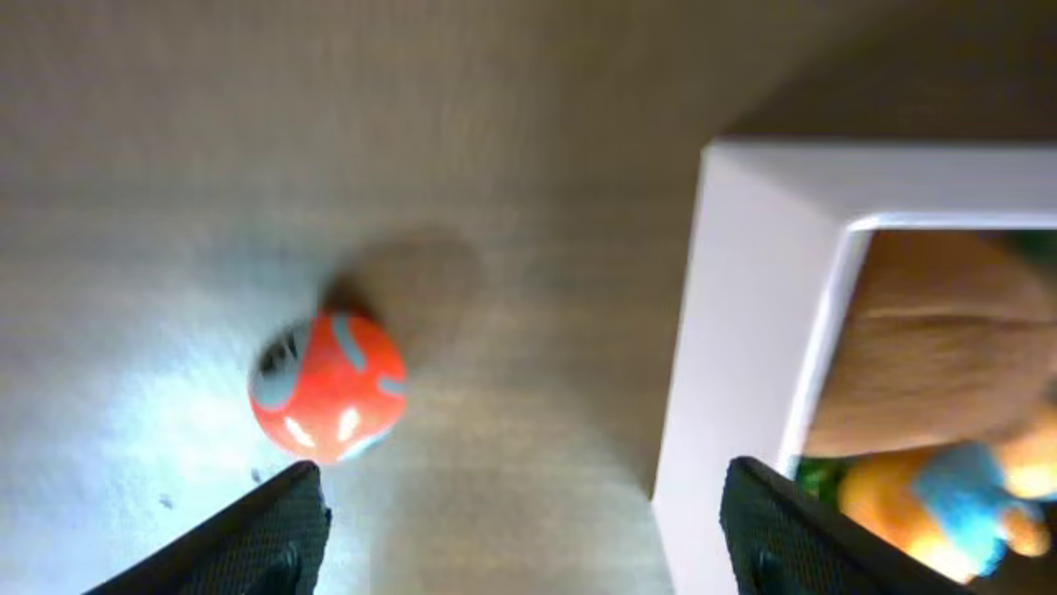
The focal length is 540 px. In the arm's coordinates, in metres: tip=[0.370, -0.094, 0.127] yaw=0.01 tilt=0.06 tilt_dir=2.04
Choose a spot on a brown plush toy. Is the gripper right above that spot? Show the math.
Brown plush toy: pixel (942, 369)
Going straight down, the gripper lands at: (536, 247)
Offset right in the picture ≈ 0.114 m
Offset up in the picture ≈ -0.007 m
Picture right, in the arm's axes = (cos(yaw), sin(yaw)) = (cos(0.01), sin(0.01)) = (1.000, 0.010)
Picture up, in the arm's axes = (-sin(yaw), cos(yaw)) = (-0.010, 1.000)
Move = offset right × picture right + offset up × picture up = 0.114 × (1.000, 0.010) + (-0.007) × (-0.010, 1.000) = (0.114, -0.006) m
Target = tip + move = (0.370, -0.094) + (0.114, -0.006) = (0.484, -0.100) m
Length of the move = √(0.114² + (-0.006)²) = 0.114 m
Lined up (within 0.02 m)? 0.114 ≥ 0.02, so no
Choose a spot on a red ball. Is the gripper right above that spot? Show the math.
Red ball: pixel (327, 402)
Going straight down, the gripper lands at: (536, 247)
Offset right in the picture ≈ -0.074 m
Offset up in the picture ≈ -0.044 m
Picture right, in the arm's axes = (cos(yaw), sin(yaw)) = (cos(0.01), sin(0.01)) = (1.000, 0.010)
Picture up, in the arm's axes = (-sin(yaw), cos(yaw)) = (-0.010, 1.000)
Move = offset right × picture right + offset up × picture up = -0.074 × (1.000, 0.010) + (-0.044) × (-0.010, 1.000) = (-0.074, -0.045) m
Target = tip + move = (0.370, -0.094) + (-0.074, -0.045) = (0.296, -0.139) m
Length of the move = √((-0.074)² + (-0.045)²) = 0.087 m
Lined up (within 0.02 m)? 0.087 ≥ 0.02, so no
